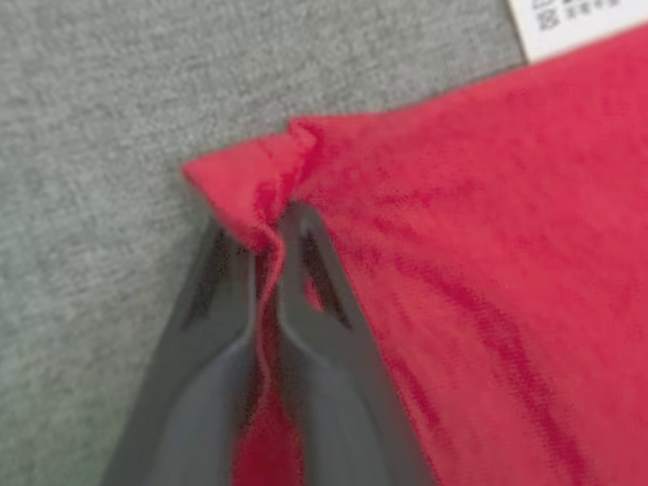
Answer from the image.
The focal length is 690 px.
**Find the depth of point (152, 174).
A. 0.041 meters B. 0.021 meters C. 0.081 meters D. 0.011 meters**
C

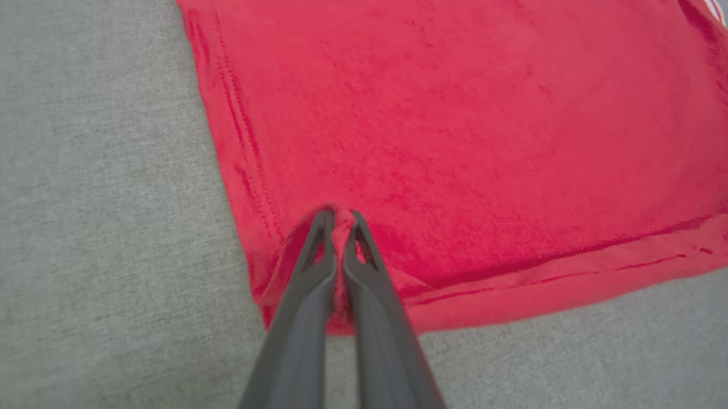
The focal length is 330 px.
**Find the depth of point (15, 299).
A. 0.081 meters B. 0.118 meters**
B

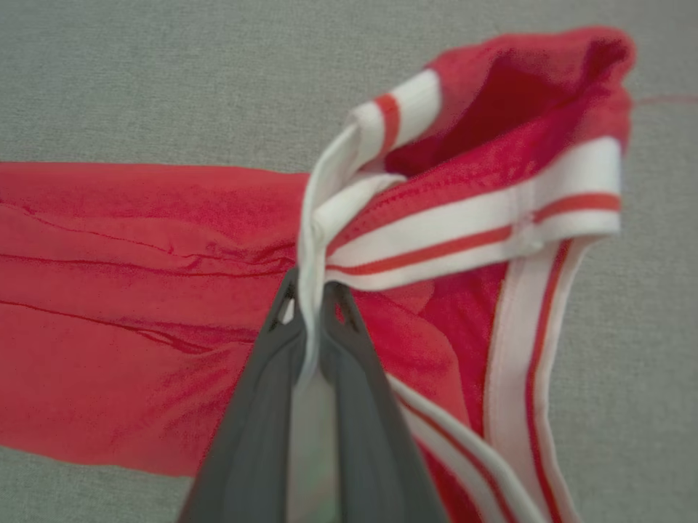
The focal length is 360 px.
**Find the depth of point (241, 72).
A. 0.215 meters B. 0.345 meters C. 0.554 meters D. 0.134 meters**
A

